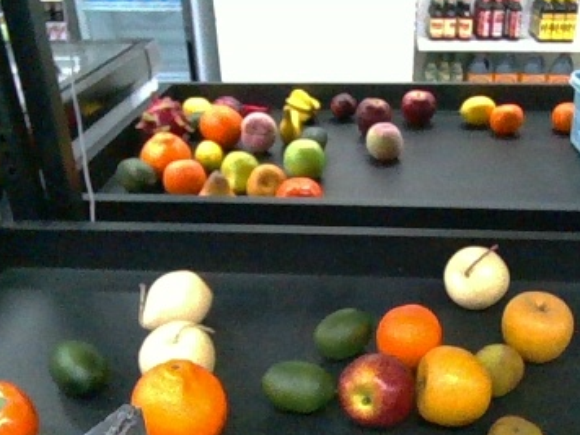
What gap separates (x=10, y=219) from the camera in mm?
1077

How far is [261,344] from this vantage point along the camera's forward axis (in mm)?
837

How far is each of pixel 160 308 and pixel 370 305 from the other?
0.285 m

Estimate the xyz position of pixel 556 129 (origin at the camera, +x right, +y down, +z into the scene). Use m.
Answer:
(0.670, -0.222, 1.604)

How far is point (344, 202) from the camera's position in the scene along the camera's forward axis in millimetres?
1093

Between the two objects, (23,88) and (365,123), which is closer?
(23,88)

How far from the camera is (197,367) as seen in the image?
0.671 metres

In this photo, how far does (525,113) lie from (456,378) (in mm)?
1284

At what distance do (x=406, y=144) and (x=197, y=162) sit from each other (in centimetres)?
51.9

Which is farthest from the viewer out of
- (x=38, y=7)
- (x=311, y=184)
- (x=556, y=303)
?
(x=311, y=184)

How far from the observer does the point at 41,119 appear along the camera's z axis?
1.016 metres

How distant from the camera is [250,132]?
1.530 metres

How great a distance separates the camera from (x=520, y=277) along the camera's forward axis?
0.960 metres

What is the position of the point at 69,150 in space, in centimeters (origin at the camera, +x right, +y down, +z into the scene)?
(-34.1, -10.1, 106.0)

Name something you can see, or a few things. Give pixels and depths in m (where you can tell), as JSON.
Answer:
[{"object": "black shelf", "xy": [321, 237]}, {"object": "red apple", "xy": [375, 388], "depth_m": 0.657}]

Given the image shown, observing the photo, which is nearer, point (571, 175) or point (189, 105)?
point (571, 175)

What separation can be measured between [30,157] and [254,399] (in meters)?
0.547

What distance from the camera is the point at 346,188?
133.0 centimetres
